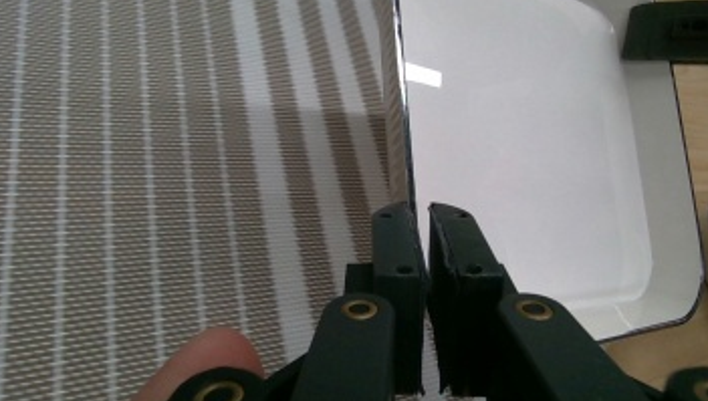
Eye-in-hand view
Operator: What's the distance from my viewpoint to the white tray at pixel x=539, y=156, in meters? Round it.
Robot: ~0.17 m
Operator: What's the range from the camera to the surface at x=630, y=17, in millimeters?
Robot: ~193 mm
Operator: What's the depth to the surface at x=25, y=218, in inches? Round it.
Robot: ~5 in
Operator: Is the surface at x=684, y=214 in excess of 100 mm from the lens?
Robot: yes
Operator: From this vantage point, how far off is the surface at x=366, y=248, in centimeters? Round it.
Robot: ~18 cm
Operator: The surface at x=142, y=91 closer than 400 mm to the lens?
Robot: yes
